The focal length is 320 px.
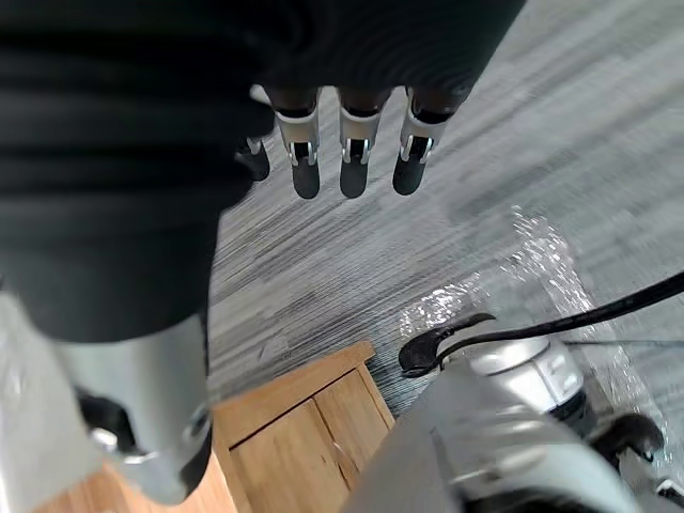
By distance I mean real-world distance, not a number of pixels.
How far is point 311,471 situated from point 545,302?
48.2 cm

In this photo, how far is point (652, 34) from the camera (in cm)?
52.2

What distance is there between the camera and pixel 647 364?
0.515 metres

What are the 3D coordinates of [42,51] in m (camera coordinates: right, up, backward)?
(-0.033, 0.025, -0.036)

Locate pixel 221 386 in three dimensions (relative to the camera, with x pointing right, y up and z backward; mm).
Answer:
(-288, -303, -834)

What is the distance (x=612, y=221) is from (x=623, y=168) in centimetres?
9.0

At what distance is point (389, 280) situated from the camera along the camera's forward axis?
0.670 metres

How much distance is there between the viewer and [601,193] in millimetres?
541

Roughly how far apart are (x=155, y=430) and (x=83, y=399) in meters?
0.015

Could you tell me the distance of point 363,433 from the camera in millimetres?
474

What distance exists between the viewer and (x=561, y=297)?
0.560 meters

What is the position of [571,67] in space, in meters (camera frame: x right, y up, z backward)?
(0.420, 0.356, -0.564)

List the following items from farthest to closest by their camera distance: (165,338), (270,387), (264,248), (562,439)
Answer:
(264,248) → (270,387) → (562,439) → (165,338)

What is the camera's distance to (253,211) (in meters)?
0.809

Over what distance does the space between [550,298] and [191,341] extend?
25.46 inches

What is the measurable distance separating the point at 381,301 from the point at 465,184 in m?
0.284

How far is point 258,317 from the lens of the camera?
31.20 inches

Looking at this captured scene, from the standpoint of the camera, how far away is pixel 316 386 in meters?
0.435

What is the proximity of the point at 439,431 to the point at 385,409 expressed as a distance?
0.416 meters

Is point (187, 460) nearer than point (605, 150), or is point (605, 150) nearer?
point (187, 460)

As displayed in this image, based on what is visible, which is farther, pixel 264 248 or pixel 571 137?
pixel 264 248

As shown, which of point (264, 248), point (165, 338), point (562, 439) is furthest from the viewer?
point (264, 248)

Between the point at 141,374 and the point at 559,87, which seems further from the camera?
the point at 559,87
